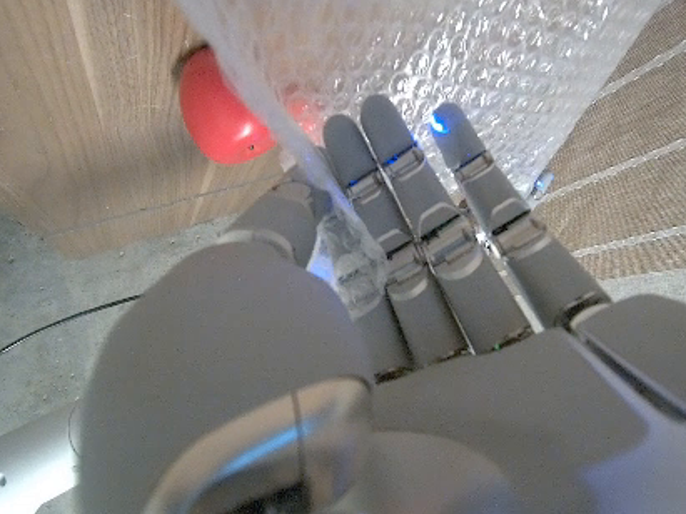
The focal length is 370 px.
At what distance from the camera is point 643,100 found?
1.615 feet

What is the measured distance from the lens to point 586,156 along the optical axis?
57.9cm

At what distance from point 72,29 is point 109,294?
2.237 ft

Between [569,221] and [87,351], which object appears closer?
[569,221]

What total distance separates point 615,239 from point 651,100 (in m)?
0.198

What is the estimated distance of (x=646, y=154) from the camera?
0.506 m

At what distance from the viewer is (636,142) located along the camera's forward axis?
51.4cm

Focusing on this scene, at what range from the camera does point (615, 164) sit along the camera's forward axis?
21.49 inches

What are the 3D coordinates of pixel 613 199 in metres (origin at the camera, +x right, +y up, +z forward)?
(0.439, 0.086, 0.561)

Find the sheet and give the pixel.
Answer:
(488, 37)

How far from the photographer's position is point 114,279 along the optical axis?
2.664ft

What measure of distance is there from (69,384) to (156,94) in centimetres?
68.9

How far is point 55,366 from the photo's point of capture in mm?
776

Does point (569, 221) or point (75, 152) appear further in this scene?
point (569, 221)

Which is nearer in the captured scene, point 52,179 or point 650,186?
point 52,179

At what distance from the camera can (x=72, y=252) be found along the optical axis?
2.263 ft

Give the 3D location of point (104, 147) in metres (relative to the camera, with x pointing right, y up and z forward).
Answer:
(-0.225, 0.096, 0.381)

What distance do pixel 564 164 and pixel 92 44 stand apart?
655 millimetres
